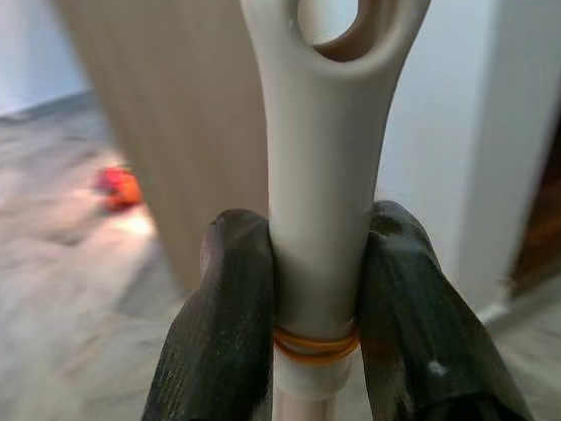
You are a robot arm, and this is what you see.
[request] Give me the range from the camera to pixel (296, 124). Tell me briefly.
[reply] Maybe 7.0 centimetres.
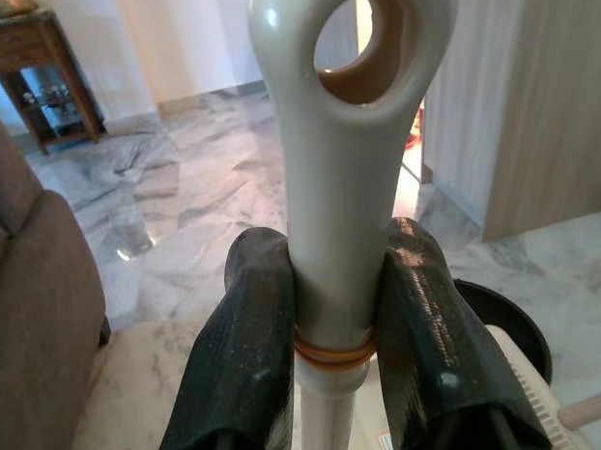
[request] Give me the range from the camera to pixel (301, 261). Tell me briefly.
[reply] Maybe 8.1 centimetres.
